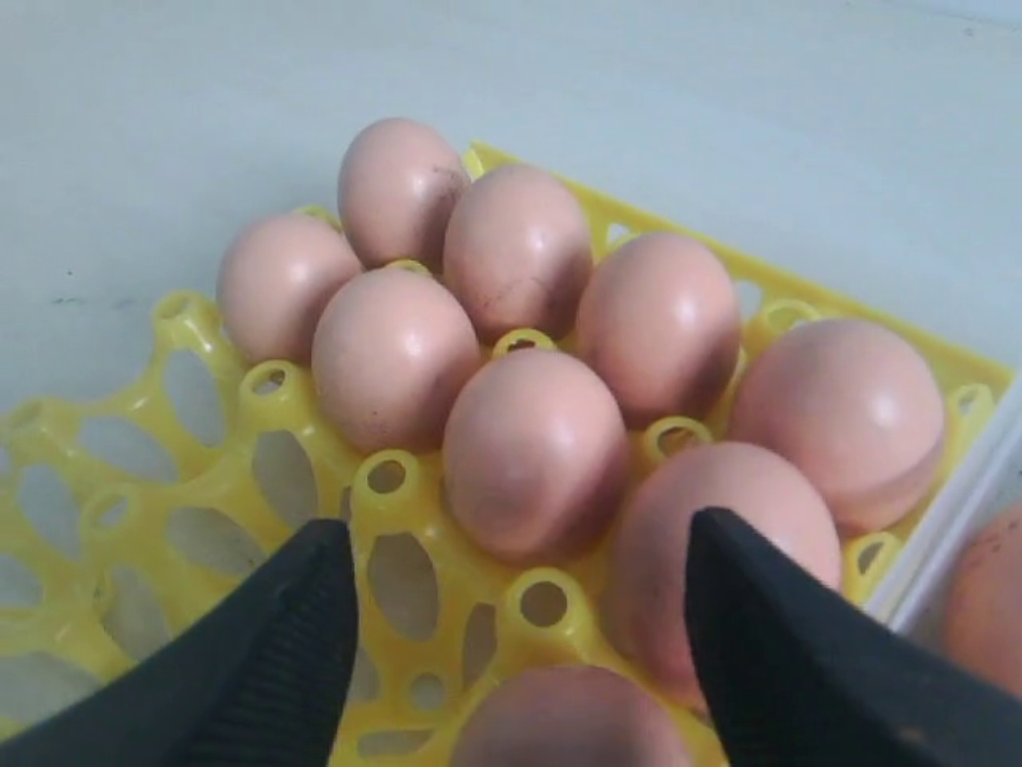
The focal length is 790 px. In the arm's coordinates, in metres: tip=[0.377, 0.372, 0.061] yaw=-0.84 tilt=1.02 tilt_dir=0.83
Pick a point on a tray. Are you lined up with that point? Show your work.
Tray: at (401, 481)
Spot straight below the gripper: (542, 653)
Error right in the image ~ -0.032 m
Error up in the image ~ 0.041 m
Image right, in the arm's axes = (cos(yaw), sin(yaw)) = (cos(-0.84), sin(-0.84)) = (0.667, -0.745)
Image up, in the arm's axes = (-sin(yaw), cos(yaw)) = (0.745, 0.667)
Move = error right * image right + error up * image up = -0.032 * (0.667, -0.745) + 0.041 * (0.745, 0.667) = (0.009, 0.051) m
Target = tip + move = (0.377, 0.372) + (0.009, 0.051) = (0.386, 0.423) m
Distance to move = sqrt(0.009**2 + 0.051**2) = 0.052 m
Lined up (within 0.02 m)? 0.052 >= 0.02, so no
